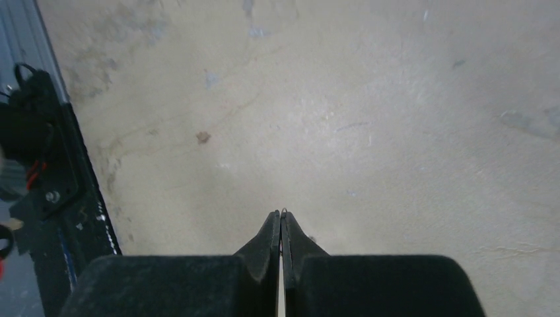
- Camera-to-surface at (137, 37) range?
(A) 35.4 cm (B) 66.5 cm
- (A) 35.4 cm
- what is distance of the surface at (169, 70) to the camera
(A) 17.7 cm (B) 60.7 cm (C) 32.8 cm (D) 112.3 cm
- (C) 32.8 cm
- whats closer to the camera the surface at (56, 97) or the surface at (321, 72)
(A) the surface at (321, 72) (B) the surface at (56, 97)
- (A) the surface at (321, 72)
